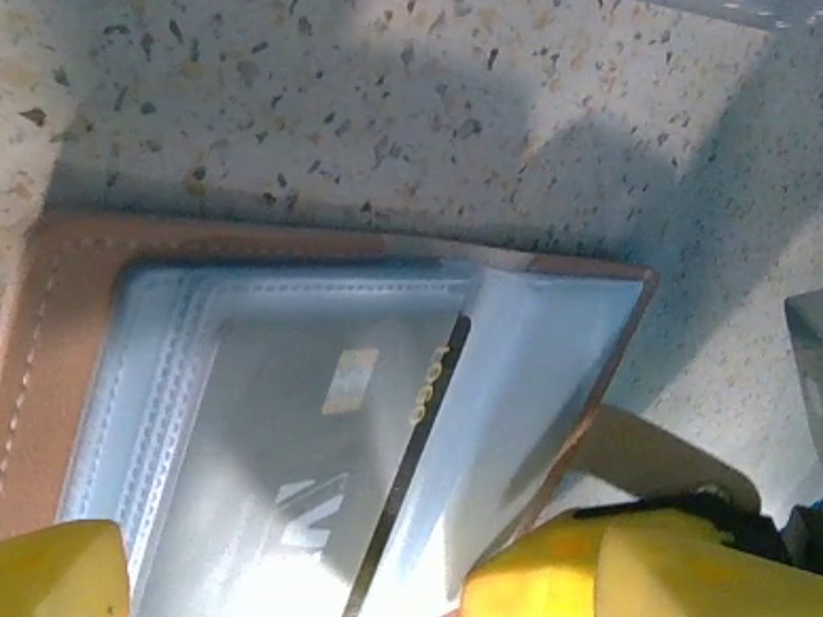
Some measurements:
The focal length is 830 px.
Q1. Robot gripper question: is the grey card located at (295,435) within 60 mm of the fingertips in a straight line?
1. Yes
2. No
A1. 1

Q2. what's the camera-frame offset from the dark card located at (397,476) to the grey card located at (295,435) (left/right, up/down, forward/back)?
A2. Left 17 mm, up 13 mm, back 27 mm

